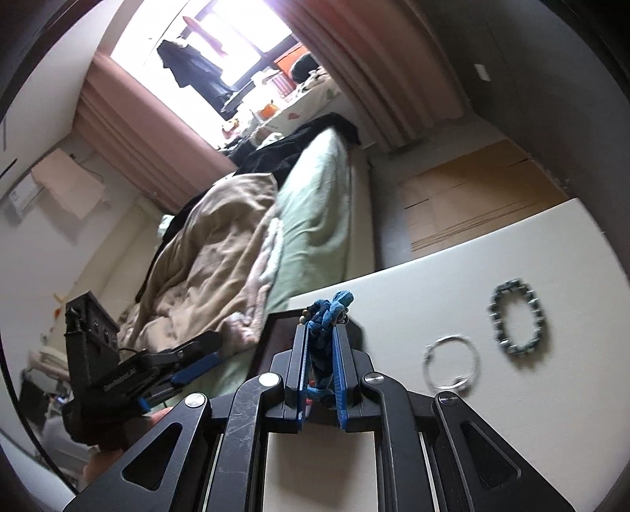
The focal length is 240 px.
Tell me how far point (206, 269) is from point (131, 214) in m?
2.14

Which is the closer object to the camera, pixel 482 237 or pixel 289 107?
pixel 482 237

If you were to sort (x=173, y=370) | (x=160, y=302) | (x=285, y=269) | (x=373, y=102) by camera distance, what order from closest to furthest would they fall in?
(x=173, y=370) → (x=285, y=269) → (x=160, y=302) → (x=373, y=102)

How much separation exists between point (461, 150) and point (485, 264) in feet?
3.79

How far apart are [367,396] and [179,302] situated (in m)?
0.73

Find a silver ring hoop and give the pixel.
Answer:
[451,364]

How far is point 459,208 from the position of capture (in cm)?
82.2

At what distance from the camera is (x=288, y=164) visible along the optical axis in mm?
914

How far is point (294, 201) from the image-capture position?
0.67 meters

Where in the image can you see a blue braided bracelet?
(327,315)

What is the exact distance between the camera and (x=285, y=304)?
41.8cm

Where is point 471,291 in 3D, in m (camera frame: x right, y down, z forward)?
(0.151, 0.020, 0.204)

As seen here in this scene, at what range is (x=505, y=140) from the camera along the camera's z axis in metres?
0.81

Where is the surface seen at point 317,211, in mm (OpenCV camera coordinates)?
(-3, -154, 610)

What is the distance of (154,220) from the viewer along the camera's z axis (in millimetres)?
2047

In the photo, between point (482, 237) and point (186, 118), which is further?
point (186, 118)

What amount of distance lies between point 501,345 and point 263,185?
698 millimetres

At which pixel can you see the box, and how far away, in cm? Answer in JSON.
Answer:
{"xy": [276, 339], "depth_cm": 29.0}

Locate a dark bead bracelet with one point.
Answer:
[516,319]

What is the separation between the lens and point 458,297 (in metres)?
0.21

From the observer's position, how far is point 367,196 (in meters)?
1.04
